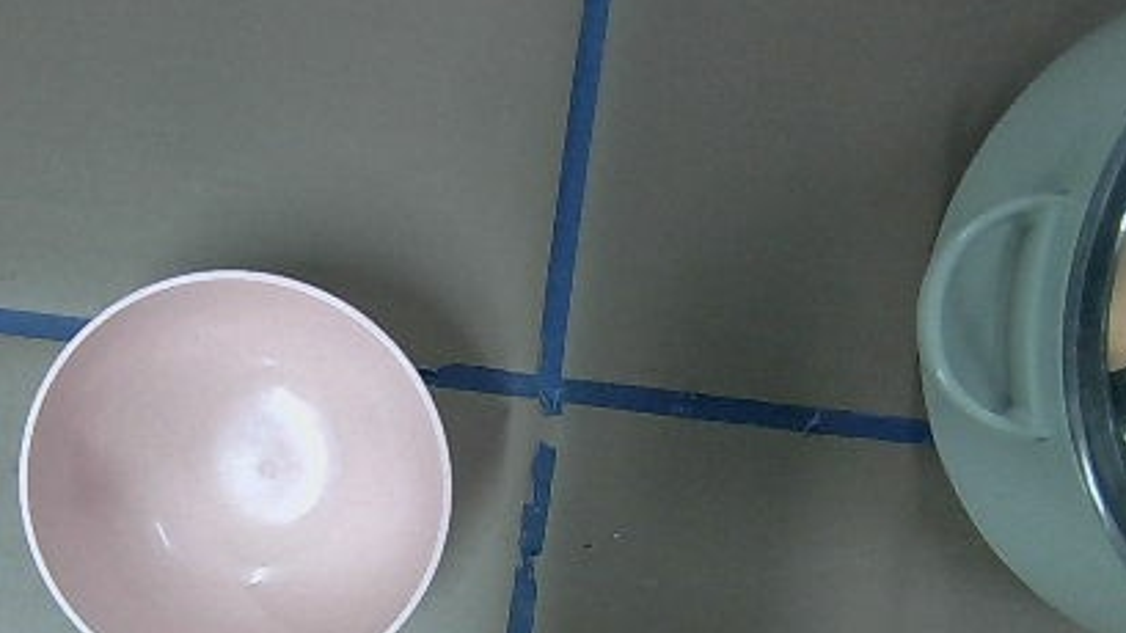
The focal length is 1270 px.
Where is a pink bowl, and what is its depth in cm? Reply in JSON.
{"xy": [238, 458], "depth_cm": 49.8}
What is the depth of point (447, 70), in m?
0.482
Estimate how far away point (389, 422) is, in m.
0.471
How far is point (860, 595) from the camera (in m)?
0.507
